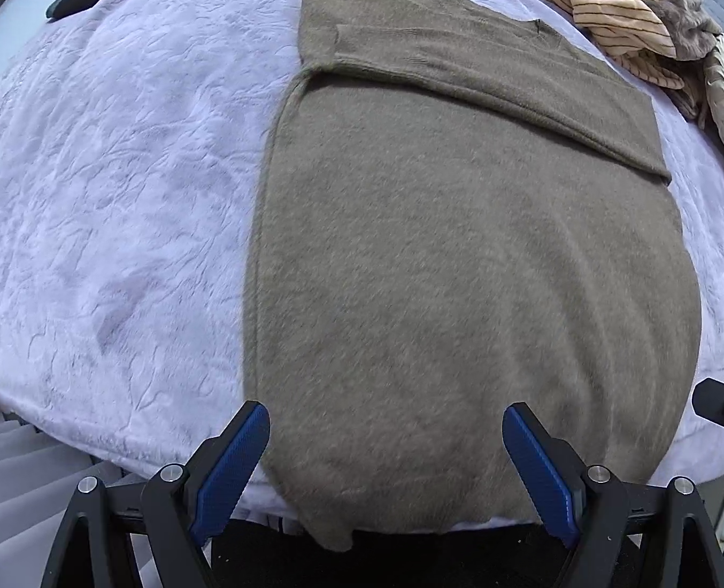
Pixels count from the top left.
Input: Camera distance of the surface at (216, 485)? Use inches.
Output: 2.7
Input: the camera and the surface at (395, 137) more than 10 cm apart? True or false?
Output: true
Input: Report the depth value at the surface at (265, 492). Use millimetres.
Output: 157
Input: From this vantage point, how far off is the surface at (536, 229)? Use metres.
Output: 0.179
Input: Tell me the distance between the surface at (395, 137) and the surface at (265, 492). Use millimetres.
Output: 227
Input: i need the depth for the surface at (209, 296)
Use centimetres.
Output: 15.8
